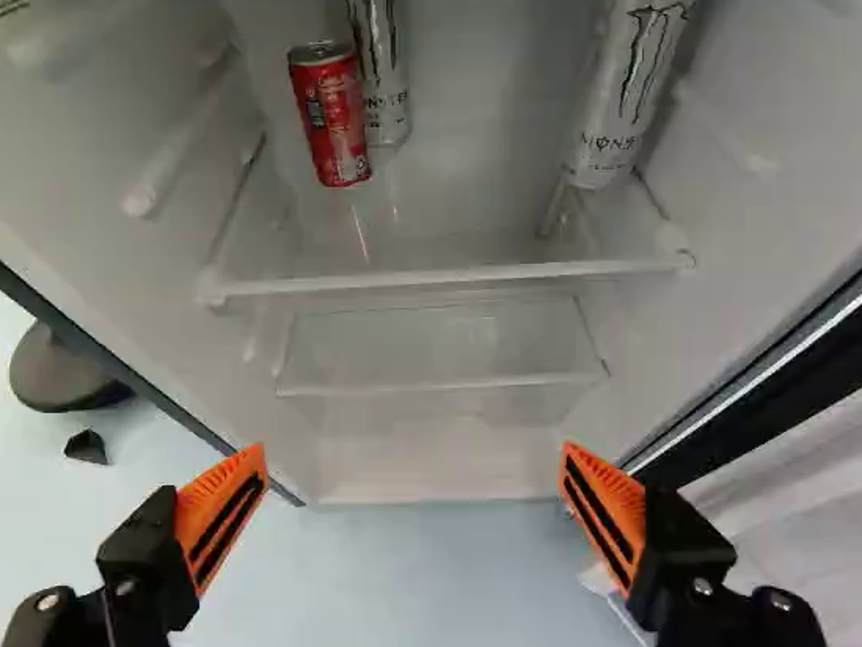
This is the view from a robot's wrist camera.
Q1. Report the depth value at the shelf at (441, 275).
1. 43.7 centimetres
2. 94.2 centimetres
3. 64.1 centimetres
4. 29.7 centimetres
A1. 4

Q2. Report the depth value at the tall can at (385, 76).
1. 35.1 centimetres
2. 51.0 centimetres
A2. 1

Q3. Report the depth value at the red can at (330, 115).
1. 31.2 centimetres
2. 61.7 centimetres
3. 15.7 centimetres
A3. 1

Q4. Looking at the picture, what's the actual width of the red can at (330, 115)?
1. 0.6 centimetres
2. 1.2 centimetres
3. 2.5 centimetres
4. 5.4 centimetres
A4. 4

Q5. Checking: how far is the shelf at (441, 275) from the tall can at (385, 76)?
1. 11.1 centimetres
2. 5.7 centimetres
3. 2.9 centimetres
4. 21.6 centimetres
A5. 4

